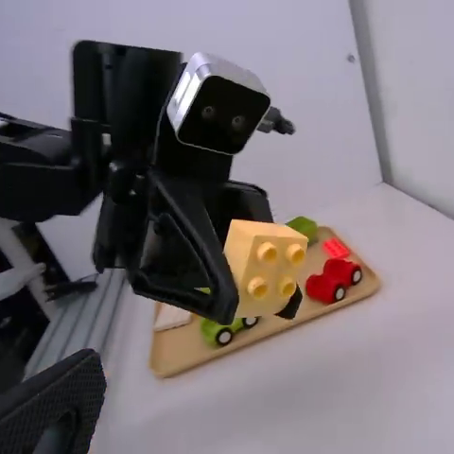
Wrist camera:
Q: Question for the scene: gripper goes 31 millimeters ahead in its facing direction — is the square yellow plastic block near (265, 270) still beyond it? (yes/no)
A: yes
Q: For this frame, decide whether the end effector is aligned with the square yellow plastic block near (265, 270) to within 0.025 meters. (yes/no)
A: yes
